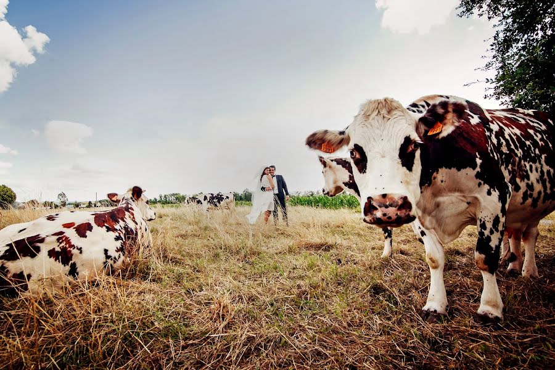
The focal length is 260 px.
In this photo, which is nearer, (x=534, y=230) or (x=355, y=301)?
(x=355, y=301)

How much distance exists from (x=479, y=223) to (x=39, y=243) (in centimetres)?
437

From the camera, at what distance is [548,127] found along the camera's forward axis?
11.7ft

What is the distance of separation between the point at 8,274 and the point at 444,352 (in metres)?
3.84

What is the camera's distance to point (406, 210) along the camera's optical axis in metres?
1.89

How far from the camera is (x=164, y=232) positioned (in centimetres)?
629

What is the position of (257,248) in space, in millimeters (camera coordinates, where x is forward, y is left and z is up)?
(5133, 395, -1246)

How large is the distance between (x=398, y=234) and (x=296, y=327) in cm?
489

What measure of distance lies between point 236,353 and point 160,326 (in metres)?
0.75

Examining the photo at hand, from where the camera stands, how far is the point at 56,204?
852 cm

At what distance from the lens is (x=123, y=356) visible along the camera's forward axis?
198 cm

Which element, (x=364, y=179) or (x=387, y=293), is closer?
(x=364, y=179)

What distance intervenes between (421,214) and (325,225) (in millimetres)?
5079

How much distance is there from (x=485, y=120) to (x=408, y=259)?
94.3 inches

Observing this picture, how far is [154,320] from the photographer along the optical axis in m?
2.33

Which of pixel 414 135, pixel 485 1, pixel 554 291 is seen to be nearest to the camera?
pixel 414 135

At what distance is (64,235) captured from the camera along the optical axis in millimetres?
2873

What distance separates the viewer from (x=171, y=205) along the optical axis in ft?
59.8

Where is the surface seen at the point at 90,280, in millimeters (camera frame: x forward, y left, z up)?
(2711, 1943, -999)

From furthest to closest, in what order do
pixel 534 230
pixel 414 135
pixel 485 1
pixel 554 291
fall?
pixel 485 1 > pixel 534 230 > pixel 554 291 > pixel 414 135

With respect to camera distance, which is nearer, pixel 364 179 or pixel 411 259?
pixel 364 179

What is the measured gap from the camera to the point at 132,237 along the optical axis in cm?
374

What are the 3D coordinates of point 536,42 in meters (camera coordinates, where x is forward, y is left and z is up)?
(5.58, -5.56, 3.06)
